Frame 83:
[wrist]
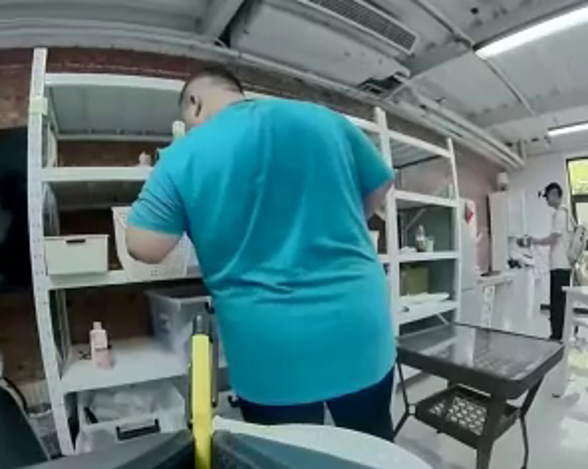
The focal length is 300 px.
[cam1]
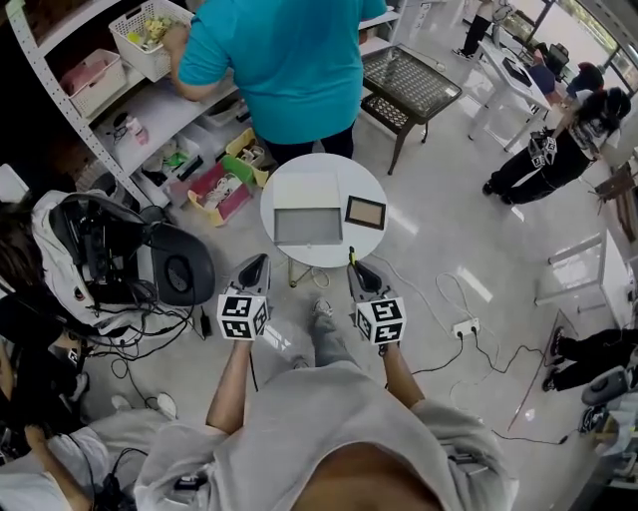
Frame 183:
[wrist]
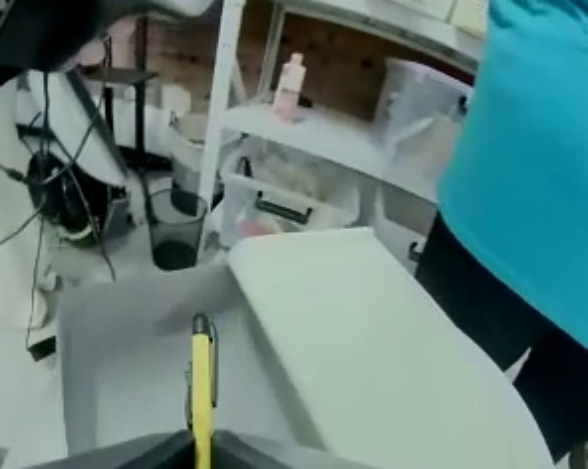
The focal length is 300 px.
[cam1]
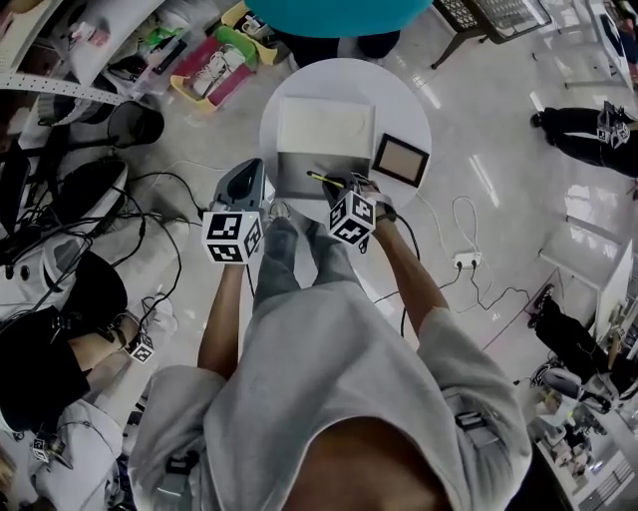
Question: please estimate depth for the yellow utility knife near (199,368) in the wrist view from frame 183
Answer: 0.10m

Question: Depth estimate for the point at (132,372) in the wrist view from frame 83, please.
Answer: 0.98m

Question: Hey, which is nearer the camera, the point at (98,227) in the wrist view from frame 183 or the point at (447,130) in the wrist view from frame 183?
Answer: The point at (447,130) in the wrist view from frame 183

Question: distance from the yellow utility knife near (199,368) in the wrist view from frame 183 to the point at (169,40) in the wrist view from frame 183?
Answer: 1.79m

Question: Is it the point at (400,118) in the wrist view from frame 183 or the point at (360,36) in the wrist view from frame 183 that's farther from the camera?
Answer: The point at (360,36) in the wrist view from frame 183

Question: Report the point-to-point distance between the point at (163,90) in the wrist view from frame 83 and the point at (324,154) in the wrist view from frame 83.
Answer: 0.94m

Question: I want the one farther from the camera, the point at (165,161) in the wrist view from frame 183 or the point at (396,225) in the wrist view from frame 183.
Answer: The point at (165,161) in the wrist view from frame 183

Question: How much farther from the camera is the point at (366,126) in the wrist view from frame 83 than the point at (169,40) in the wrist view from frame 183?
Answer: 0.54m

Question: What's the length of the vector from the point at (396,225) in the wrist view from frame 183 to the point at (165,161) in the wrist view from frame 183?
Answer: 1.27m

